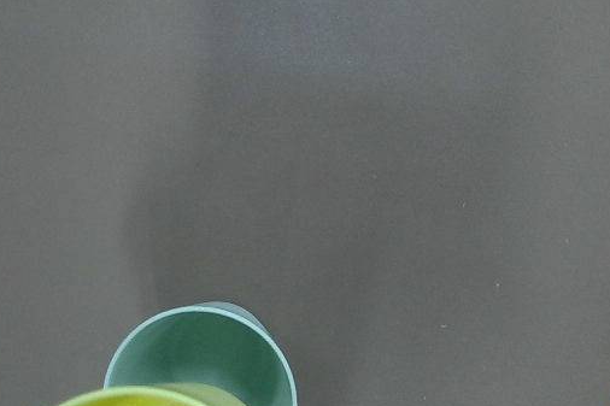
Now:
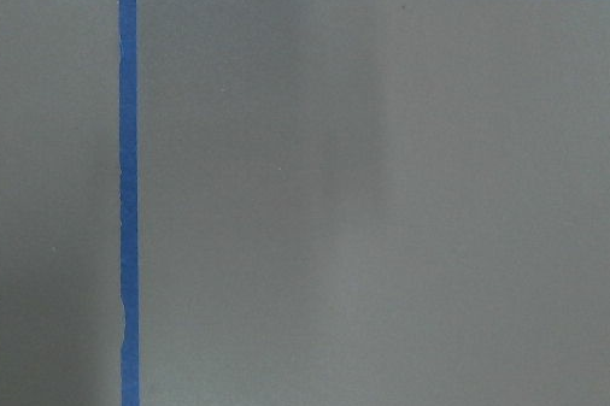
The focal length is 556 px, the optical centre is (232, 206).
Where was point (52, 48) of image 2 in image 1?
[592, 32]
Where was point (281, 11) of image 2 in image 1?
out of view
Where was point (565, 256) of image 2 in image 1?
out of view
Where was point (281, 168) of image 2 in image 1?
out of view
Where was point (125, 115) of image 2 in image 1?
out of view
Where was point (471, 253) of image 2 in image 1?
out of view
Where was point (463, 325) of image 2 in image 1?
out of view
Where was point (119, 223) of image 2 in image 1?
out of view
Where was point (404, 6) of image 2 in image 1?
out of view
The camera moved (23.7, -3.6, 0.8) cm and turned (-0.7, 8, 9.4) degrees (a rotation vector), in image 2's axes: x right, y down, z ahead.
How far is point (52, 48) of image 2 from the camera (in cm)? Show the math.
In image 1: (592, 32)
Lens distortion: small
Corrected for the turn = (592, 32) rotated by (0.7, -8, -9.4) degrees = (461, -9)
Shift in x = 461 - 52 = 409 px
Pixels from centre = 461 - 232 = 229 px
Depth = (focal length × move right - pixels from centre × move ahead) / shift = (556 × 23.7 - 229 × 0.8) / 409 = (13177.2 - 183.2) / 409 = 12994 / 409 = 31.8 cm
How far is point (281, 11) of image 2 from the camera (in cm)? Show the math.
In image 1: out of view, so can't triangulate
Depth by eye ≈ 32.6 cm
